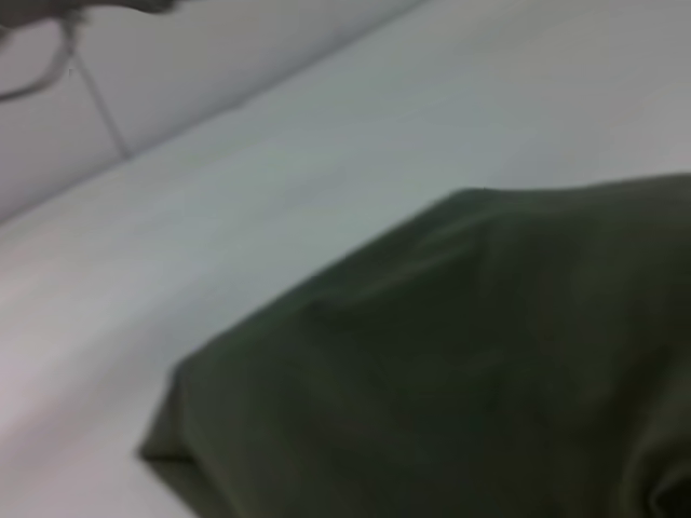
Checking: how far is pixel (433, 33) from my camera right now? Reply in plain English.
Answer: The distance between the camera and pixel (433, 33) comes out to 92.0 centimetres.
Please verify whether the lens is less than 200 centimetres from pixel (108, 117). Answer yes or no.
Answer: yes
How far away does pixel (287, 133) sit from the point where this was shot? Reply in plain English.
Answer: The photo places pixel (287, 133) at a depth of 73.8 centimetres.
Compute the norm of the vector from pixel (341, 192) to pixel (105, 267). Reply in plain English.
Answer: Pixel (105, 267) lies at a distance from pixel (341, 192) of about 21.4 centimetres.
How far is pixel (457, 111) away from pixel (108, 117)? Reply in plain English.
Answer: Measured point to point, pixel (457, 111) and pixel (108, 117) are 47.1 centimetres apart.
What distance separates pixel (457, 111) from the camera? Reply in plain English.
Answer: Pixel (457, 111) has a depth from the camera of 61.8 centimetres.
